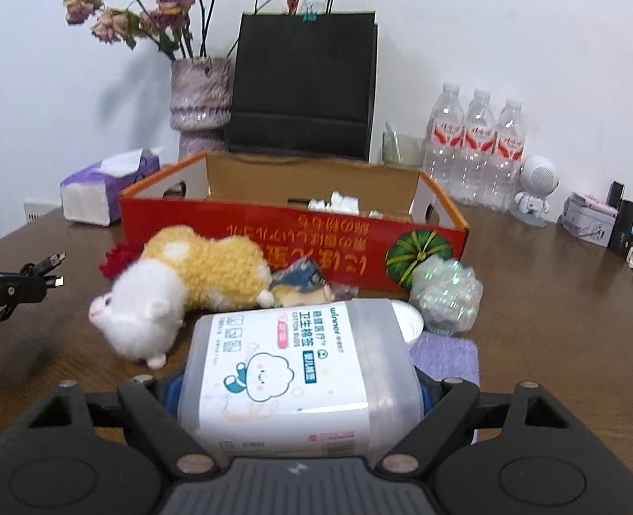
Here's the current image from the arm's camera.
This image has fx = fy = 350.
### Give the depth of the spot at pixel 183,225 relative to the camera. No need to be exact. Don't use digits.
thirty centimetres

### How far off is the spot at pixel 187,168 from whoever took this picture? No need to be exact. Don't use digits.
forty-four centimetres

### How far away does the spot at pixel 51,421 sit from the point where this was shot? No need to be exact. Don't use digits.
six centimetres

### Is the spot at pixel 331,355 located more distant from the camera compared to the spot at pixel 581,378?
no

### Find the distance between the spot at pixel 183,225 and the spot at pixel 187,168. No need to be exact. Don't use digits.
seventeen centimetres

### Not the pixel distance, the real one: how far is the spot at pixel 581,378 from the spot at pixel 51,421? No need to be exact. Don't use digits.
thirty-three centimetres

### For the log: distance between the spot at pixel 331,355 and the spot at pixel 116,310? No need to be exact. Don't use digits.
sixteen centimetres

